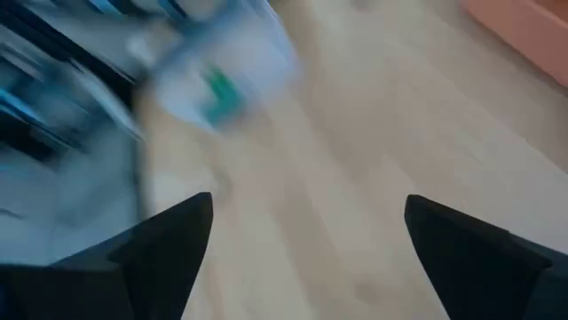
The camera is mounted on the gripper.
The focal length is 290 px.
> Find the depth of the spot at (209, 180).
The distance from the camera to the spot at (209, 180) comes out to 39.1 cm.
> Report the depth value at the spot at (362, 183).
The distance from the camera to the spot at (362, 183) is 28.6 cm.
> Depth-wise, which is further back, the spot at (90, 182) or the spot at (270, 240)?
Of the spot at (90, 182) and the spot at (270, 240), the more distant from the viewpoint is the spot at (90, 182).
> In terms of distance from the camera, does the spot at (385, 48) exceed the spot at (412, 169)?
Yes.
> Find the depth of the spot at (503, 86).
The estimated depth of the spot at (503, 86) from the camera is 25.8 cm.
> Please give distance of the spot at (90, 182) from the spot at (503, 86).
The spot at (503, 86) lies at a distance from the spot at (90, 182) of about 63.9 cm.
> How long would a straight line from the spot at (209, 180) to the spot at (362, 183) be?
In the real scene, the spot at (209, 180) and the spot at (362, 183) are separated by 20.9 cm, point to point.
